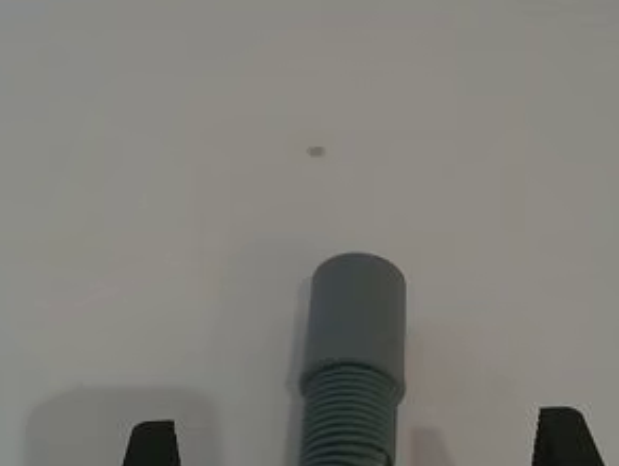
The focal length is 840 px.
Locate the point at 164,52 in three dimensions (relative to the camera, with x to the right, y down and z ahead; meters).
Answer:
(-0.055, -0.069, 0.333)

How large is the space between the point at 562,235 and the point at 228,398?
0.12 meters

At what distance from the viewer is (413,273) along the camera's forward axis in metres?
0.26

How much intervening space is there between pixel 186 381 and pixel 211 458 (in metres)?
0.03

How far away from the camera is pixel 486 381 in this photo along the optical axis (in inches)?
9.31

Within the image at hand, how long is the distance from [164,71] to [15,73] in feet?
0.18

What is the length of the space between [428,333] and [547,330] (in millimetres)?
37

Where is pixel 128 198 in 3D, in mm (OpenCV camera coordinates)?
(-60, -11, 282)

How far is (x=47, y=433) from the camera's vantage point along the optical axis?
0.22 m

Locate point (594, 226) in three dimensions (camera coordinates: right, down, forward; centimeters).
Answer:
(9.6, -0.2, 28.2)

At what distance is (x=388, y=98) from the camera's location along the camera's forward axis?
1.055 feet

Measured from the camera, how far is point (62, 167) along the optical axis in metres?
0.29

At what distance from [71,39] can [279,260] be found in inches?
5.32

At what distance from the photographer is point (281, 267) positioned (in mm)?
264

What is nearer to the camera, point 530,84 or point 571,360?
point 571,360

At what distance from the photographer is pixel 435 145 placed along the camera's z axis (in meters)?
0.31

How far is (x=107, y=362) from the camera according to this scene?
0.782 ft

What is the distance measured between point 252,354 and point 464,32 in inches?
7.07

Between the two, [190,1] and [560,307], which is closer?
[560,307]

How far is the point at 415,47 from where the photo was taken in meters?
0.34
